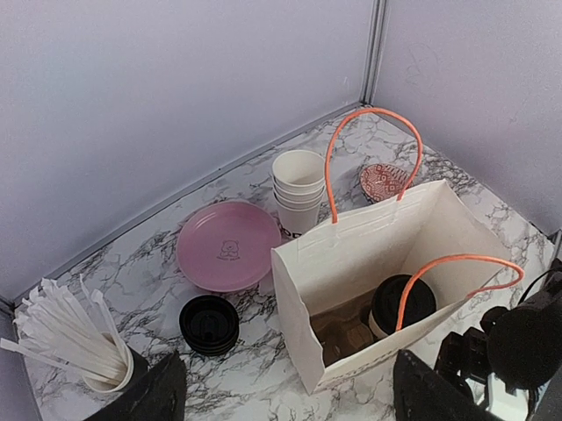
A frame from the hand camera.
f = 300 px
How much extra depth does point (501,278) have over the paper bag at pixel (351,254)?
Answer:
17.1 centimeters
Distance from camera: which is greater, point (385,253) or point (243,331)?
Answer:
point (243,331)
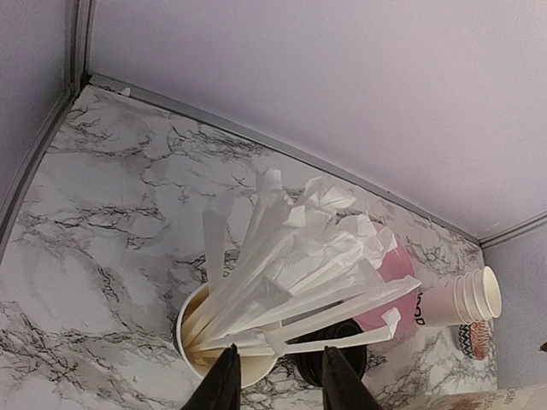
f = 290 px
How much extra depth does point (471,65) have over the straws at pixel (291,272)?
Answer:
16.7 centimeters
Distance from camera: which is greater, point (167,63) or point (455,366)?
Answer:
point (455,366)
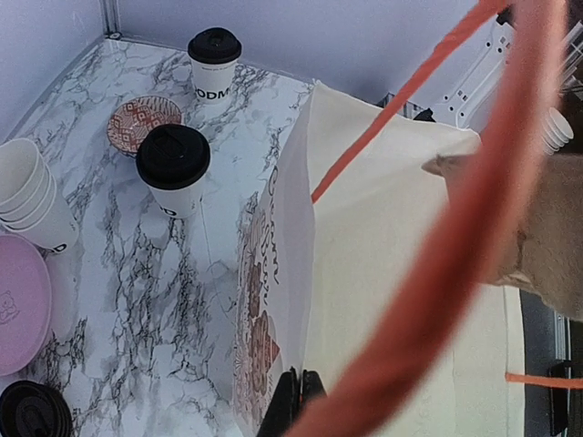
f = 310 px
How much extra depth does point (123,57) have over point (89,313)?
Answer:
20.1 centimeters
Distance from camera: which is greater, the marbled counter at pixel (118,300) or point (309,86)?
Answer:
point (309,86)
